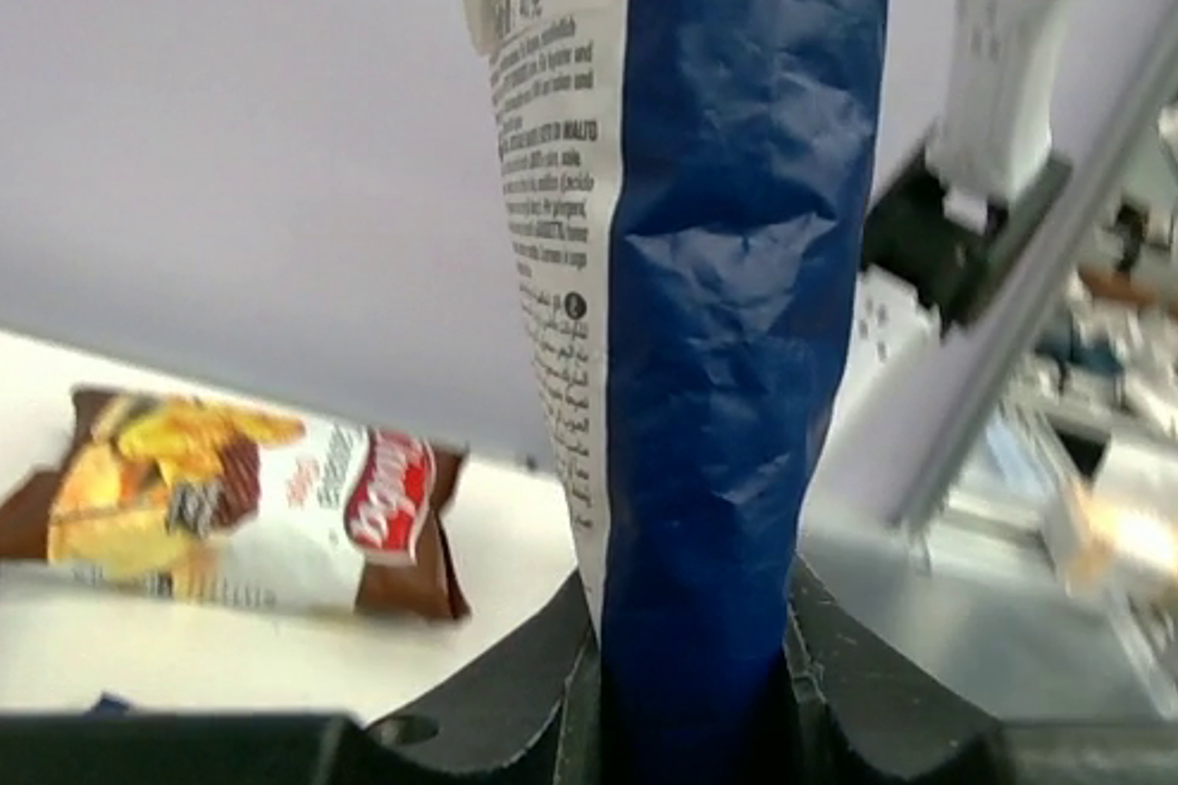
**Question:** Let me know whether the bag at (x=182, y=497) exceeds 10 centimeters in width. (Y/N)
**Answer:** Y

